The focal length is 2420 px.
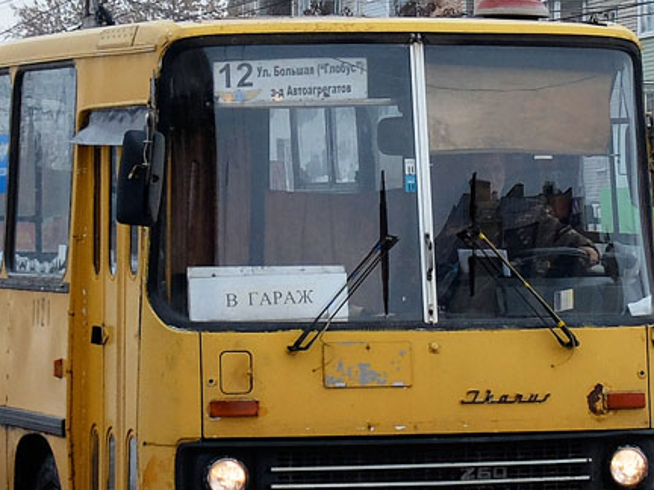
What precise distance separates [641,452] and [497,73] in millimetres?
1576

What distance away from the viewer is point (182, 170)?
29.8 feet

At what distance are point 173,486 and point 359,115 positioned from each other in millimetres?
1586

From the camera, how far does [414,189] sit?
9174 millimetres

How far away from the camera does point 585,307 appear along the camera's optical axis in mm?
9316

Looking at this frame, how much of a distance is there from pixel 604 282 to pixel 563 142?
0.57 metres

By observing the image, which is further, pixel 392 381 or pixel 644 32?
pixel 644 32

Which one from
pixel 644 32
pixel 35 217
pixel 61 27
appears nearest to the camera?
pixel 35 217

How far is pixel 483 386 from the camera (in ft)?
29.7

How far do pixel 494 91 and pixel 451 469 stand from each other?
149 cm

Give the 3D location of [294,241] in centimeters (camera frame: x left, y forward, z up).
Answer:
(12, 905, 1)

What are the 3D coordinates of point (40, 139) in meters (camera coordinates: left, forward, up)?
(1.26, 10.61, 0.46)

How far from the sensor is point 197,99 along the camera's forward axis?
9.14 meters

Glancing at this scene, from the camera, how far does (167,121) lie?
9.10 meters

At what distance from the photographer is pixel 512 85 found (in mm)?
9464

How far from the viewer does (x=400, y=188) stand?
9.17 m

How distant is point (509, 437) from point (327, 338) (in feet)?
2.64

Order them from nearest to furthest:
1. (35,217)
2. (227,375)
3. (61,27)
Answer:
(227,375), (35,217), (61,27)

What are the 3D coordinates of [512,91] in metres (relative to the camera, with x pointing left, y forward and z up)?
(-0.72, 9.46, 0.60)

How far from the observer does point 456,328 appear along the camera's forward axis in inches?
357

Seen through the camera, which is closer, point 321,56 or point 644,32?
point 321,56

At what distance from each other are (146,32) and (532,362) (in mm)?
1973

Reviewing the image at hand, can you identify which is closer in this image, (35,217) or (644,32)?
(35,217)
